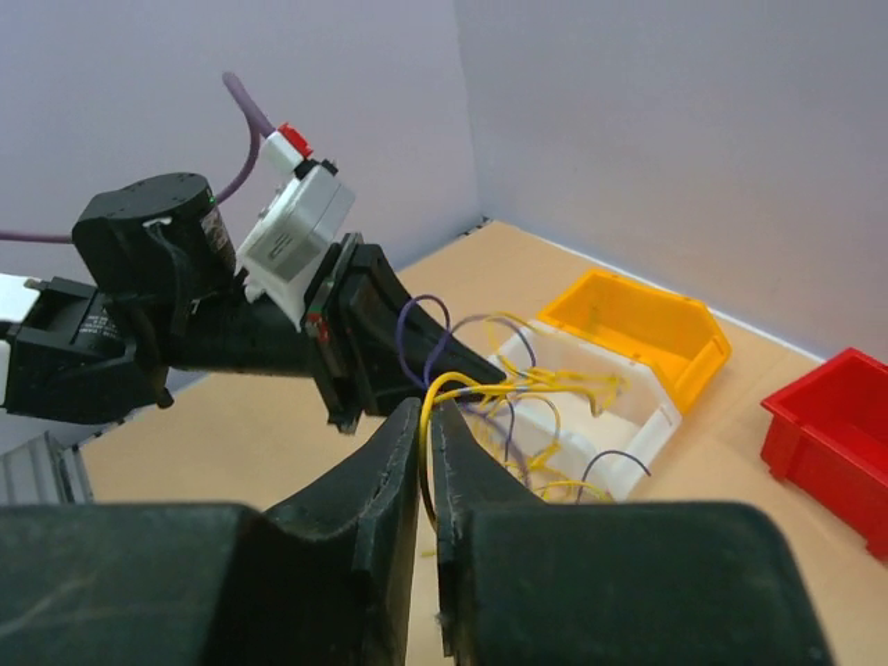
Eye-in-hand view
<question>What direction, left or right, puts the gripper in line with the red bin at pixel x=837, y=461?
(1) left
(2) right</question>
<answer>(2) right</answer>
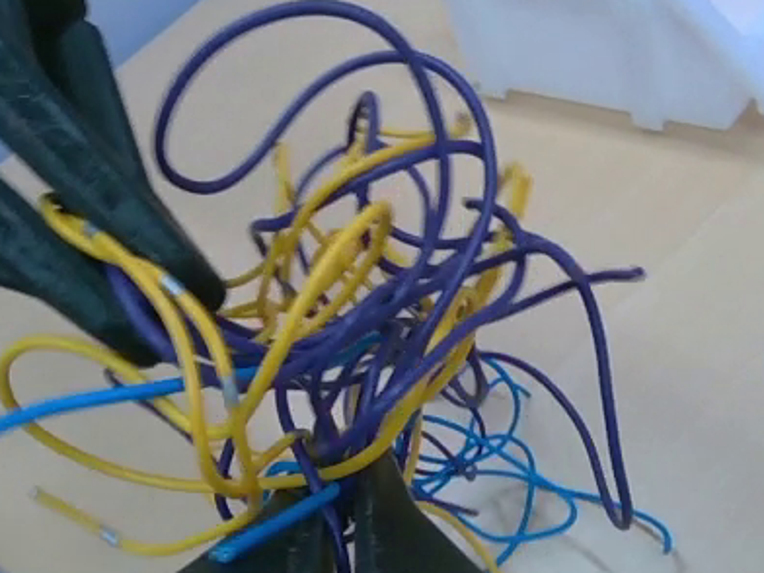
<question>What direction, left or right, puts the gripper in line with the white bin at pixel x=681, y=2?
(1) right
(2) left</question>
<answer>(1) right</answer>
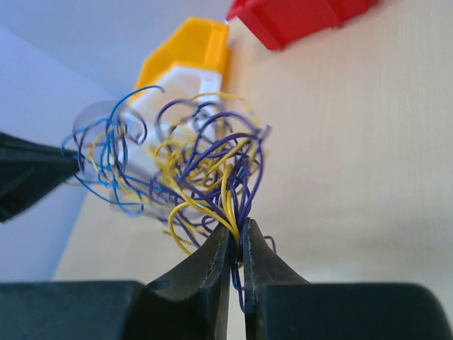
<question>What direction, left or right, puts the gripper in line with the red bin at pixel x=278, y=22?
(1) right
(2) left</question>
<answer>(1) right</answer>
